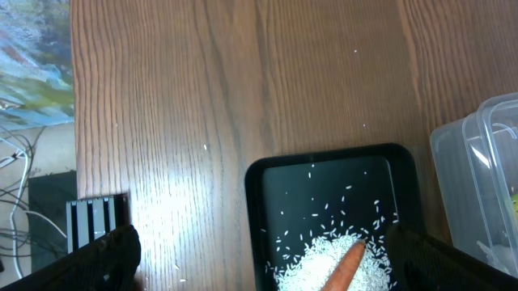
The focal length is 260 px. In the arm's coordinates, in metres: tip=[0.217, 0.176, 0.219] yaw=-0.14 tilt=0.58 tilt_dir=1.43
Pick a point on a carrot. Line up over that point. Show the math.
Carrot: at (341, 279)
Spot straight below the gripper: (261, 197)
Offset right in the picture ~ 0.089 m
Offset up in the picture ~ -0.087 m
Picture right, in the arm's axes = (cos(yaw), sin(yaw)) = (cos(-0.14), sin(-0.14)) = (0.990, -0.140)
Picture up, in the arm's axes = (-sin(yaw), cos(yaw)) = (0.140, 0.990)
Move = offset right * picture right + offset up * picture up = 0.089 * (0.990, -0.140) + (-0.087) * (0.140, 0.990) = (0.076, -0.099) m
New position = tip + move = (0.217, 0.176) + (0.076, -0.099) = (0.293, 0.077) m
Length of the move = sqrt(0.076**2 + (-0.099)**2) = 0.125 m
Lined up before the move (within 0.02 m)? 0.125 >= 0.02, so no
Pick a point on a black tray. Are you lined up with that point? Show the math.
Black tray: at (373, 168)
Spot straight below the gripper: (261, 197)
Offset right in the picture ~ 0.137 m
Offset up in the picture ~ 0.036 m
Picture right, in the arm's axes = (cos(yaw), sin(yaw)) = (cos(-0.14), sin(-0.14)) = (0.990, -0.140)
Picture up, in the arm's axes = (-sin(yaw), cos(yaw)) = (0.140, 0.990)
Move = offset right * picture right + offset up * picture up = 0.137 * (0.990, -0.140) + 0.036 * (0.140, 0.990) = (0.141, 0.016) m
New position = tip + move = (0.217, 0.176) + (0.141, 0.016) = (0.358, 0.192) m
Length of the move = sqrt(0.141**2 + 0.016**2) = 0.142 m
Lined up (within 0.02 m)? 0.142 >= 0.02, so no
